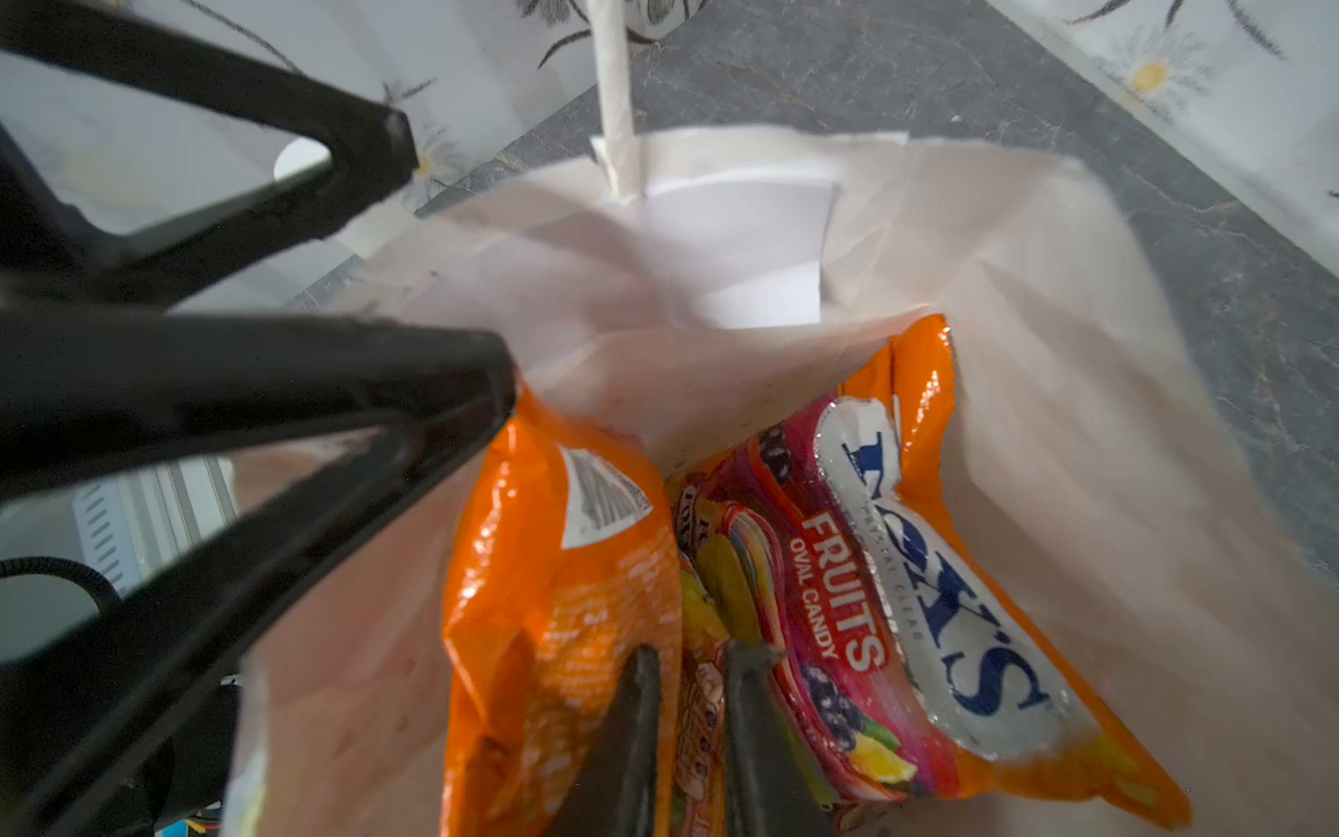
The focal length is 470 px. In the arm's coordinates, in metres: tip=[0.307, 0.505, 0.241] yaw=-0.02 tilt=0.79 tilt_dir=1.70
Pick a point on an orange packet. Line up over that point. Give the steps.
Orange packet: pixel (566, 581)
Going straight down, the gripper lands at: (686, 665)
Error right in the image ≈ -0.018 m
Error up in the image ≈ 0.017 m
Image right, in the arm's axes = (cos(yaw), sin(yaw)) = (cos(-0.02), sin(-0.02)) = (1.000, -0.020)
Image up, in the arm's axes = (-sin(yaw), cos(yaw)) = (0.020, 1.000)
Move = error right × image right + error up × image up = -0.018 × (1.000, -0.020) + 0.017 × (0.020, 1.000) = (-0.018, 0.017) m
New position = tip + move = (0.307, 0.505) + (-0.018, 0.017) = (0.289, 0.522) m
Distance to move = √((-0.018)² + 0.017²) = 0.025 m
Lined up already (within 0.02 m)? 0.025 ≥ 0.02, so no
